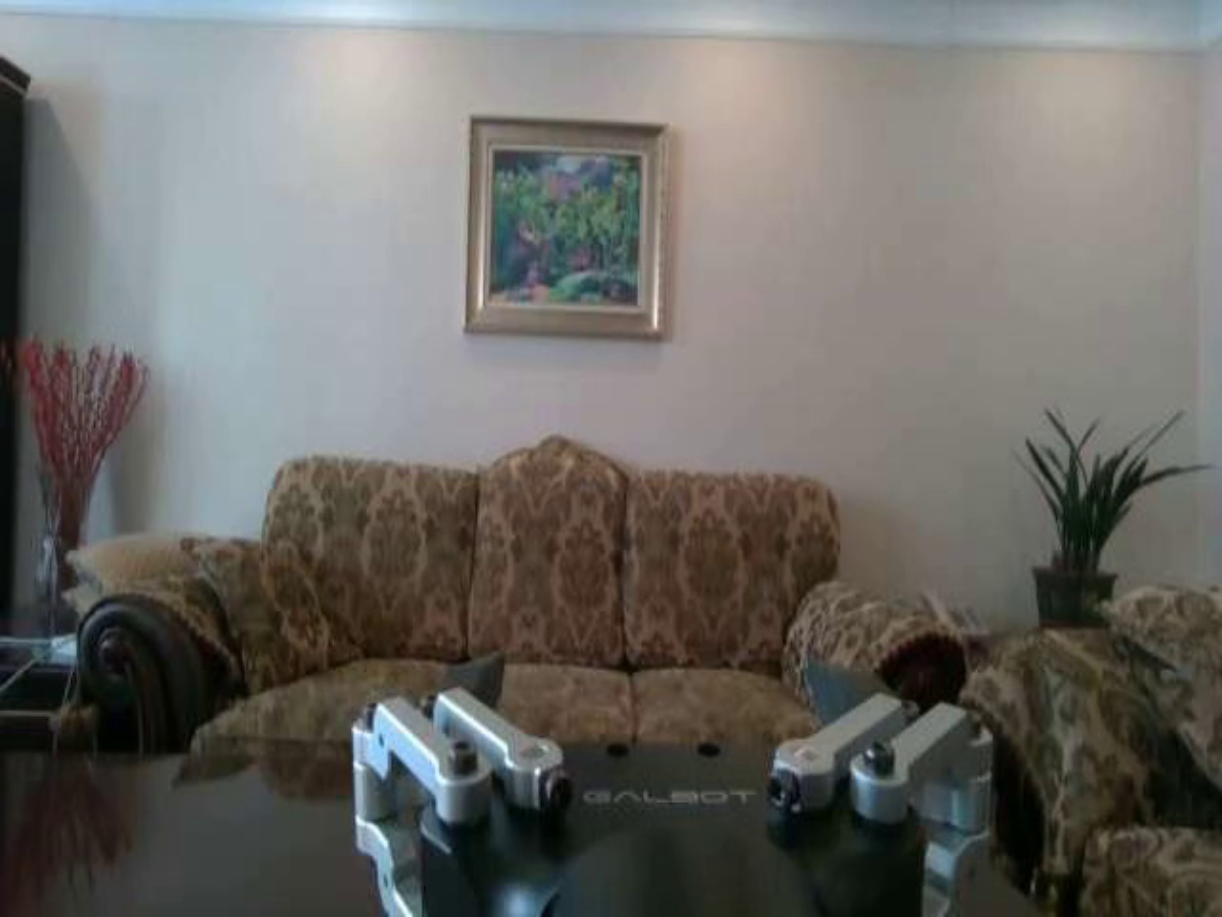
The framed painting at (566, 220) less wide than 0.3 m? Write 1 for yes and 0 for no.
0
